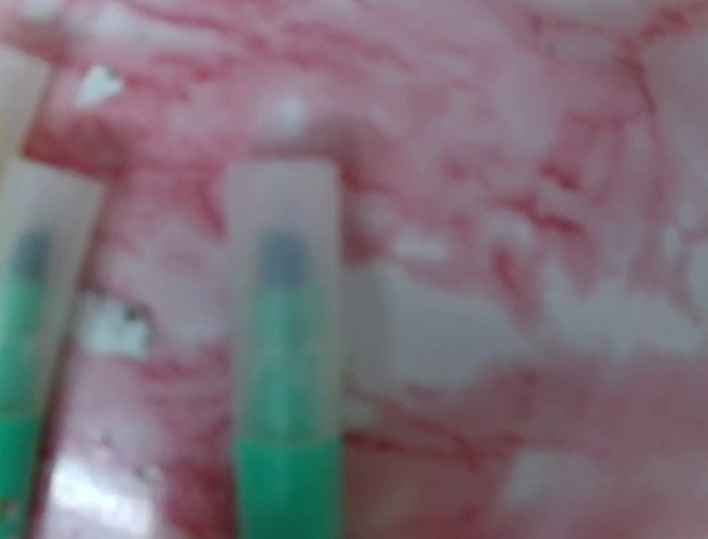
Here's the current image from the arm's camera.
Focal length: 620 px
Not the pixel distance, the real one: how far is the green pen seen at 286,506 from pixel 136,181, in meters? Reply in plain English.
I'd say 0.050 m.
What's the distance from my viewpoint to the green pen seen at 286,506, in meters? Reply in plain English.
Maybe 0.074 m.
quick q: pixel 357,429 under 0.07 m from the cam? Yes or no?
No.
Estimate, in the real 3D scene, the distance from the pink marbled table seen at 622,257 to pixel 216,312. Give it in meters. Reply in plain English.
Best guess: 0.063 m.
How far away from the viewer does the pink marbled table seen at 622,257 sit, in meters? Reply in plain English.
Around 0.090 m.
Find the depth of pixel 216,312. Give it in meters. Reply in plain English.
Maybe 0.086 m.
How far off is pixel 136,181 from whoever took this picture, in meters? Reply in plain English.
Maybe 0.084 m.
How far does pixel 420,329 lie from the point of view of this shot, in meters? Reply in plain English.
It's 0.088 m away.
